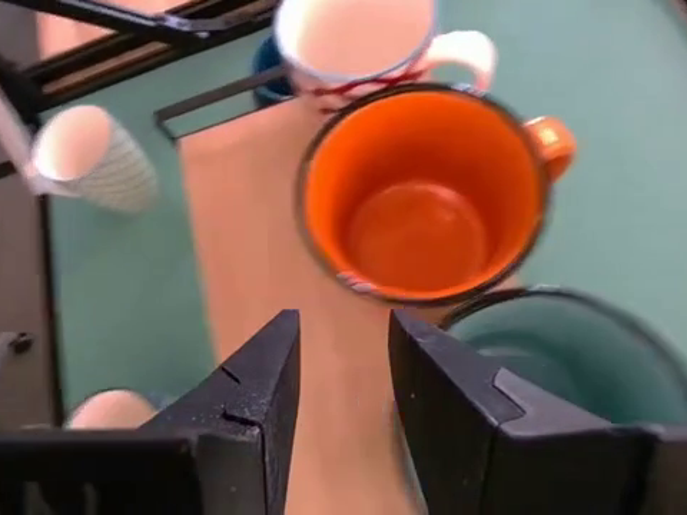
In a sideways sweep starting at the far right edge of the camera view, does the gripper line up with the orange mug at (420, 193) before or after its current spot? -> Before
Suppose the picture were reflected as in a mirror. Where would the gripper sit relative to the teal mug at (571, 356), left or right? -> Right
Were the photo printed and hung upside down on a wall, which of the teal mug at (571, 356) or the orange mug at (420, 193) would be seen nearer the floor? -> The orange mug
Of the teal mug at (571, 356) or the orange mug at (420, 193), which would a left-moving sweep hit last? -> The orange mug
